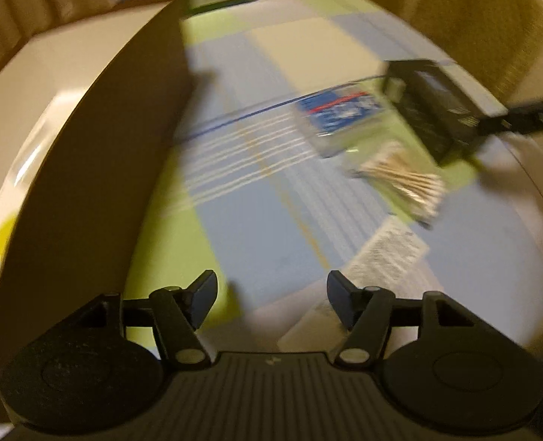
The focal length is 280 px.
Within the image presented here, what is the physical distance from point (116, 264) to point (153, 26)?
187 millimetres

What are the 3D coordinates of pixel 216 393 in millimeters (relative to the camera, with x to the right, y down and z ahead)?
(-12, 37, 50)

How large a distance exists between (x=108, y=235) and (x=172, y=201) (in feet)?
0.233

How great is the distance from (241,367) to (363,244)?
175 mm

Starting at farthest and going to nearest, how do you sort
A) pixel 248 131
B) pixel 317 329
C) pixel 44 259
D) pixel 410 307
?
pixel 248 131 > pixel 317 329 > pixel 44 259 > pixel 410 307

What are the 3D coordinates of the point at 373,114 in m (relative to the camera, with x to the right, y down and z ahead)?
(0.097, -0.100, 0.237)

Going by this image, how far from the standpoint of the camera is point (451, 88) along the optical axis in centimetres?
23.9

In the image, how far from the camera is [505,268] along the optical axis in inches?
7.64

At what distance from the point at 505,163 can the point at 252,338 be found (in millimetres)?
347

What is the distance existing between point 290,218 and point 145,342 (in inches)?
5.83

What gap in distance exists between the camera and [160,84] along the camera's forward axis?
205 mm

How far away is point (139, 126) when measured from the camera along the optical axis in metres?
0.188

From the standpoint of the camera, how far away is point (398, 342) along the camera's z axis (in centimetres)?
16.8

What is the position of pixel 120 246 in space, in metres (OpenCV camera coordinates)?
(-0.115, 0.021, 0.190)

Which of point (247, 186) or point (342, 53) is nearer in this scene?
point (247, 186)

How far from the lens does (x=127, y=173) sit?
7.31 inches

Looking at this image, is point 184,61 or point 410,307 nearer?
point 410,307

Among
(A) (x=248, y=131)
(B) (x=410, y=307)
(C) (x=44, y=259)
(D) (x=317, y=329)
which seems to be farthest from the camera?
(A) (x=248, y=131)

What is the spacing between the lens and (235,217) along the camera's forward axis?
22.4 centimetres

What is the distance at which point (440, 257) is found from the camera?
0.205 meters

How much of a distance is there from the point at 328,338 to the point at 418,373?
0.140 m

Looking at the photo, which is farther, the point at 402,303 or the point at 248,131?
the point at 248,131

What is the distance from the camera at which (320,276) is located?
0.668 ft
